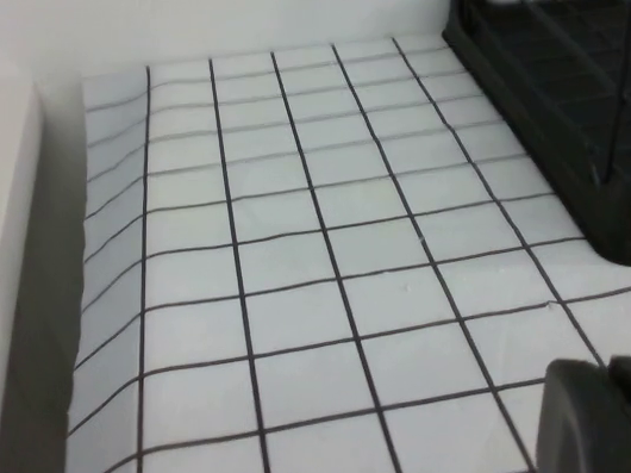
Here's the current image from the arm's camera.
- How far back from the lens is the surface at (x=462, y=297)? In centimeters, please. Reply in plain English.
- The z-distance from the camera to the surface at (x=462, y=297) is 36.2 cm.
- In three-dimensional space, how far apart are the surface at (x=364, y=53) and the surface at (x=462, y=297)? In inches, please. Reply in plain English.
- A straight line from the surface at (x=364, y=53) to the surface at (x=462, y=297) would be 10.7 in long.
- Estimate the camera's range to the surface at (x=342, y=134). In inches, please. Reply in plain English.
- In camera coordinates, the surface at (x=342, y=134) has a depth of 19.0 in.
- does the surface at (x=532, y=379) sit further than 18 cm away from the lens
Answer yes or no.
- Yes.
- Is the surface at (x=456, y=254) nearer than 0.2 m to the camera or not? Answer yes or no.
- No.
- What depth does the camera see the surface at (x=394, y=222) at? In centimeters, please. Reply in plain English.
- From the lens, the surface at (x=394, y=222) is about 41.0 cm away.
